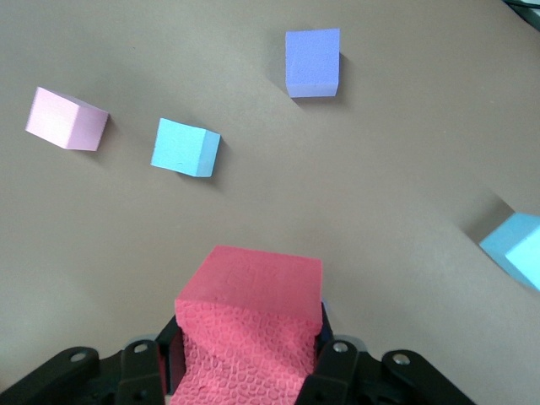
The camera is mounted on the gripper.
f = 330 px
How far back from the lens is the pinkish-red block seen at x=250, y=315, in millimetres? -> The distance from the camera to the pinkish-red block seen at x=250, y=315 is 128 mm.
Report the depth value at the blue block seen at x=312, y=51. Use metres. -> Relative to the camera, the blue block seen at x=312, y=51 sits at a depth of 0.367 m.
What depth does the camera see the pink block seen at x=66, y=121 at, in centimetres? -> The pink block seen at x=66, y=121 has a depth from the camera of 41.2 cm.
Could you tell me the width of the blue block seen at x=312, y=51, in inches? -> The blue block seen at x=312, y=51 is roughly 2.3 in across.
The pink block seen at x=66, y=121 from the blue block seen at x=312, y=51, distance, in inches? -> A straight line from the pink block seen at x=66, y=121 to the blue block seen at x=312, y=51 would be 12.5 in long.
